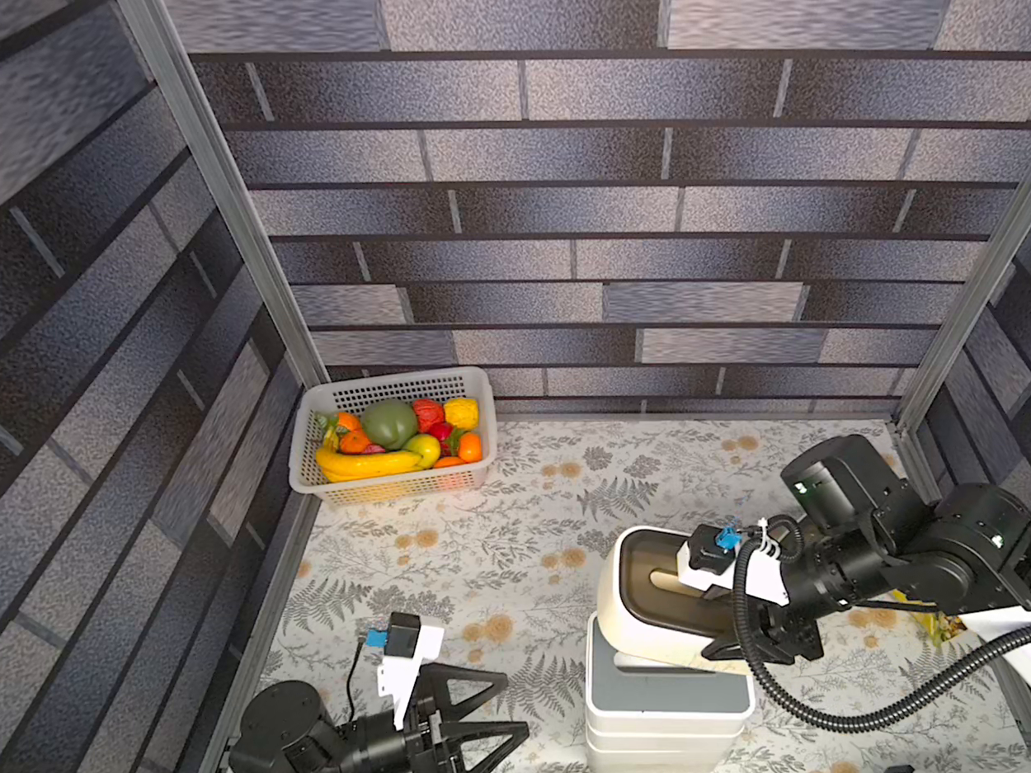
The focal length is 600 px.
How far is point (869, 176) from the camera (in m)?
0.912
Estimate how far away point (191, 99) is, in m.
0.789
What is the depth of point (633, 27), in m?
0.769
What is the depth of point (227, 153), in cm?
86.3
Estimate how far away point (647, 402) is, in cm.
125.2
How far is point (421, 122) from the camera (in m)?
0.841
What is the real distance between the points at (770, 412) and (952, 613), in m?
0.901
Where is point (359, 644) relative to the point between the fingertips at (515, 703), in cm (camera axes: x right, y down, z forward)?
-13.0, -7.2, -5.3
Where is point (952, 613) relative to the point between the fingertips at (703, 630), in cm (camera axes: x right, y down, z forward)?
14.2, -5.6, -16.6
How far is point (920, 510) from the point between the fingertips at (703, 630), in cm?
22.7
